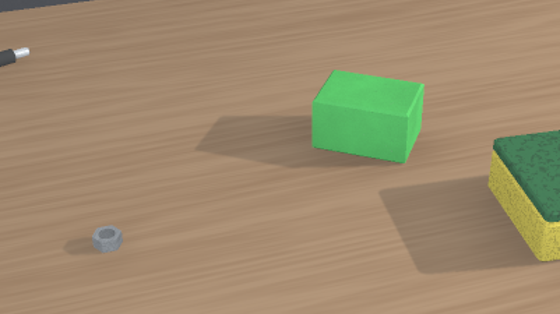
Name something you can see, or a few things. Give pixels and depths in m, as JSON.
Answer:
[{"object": "block", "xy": [367, 116], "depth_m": 0.547}]

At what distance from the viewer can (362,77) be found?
57.4 centimetres

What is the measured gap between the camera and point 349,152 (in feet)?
1.849

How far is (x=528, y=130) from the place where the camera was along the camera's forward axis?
1.918 feet

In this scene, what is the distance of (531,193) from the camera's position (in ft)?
1.568

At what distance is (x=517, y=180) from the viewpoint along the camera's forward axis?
19.40 inches

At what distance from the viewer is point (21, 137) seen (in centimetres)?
58.7
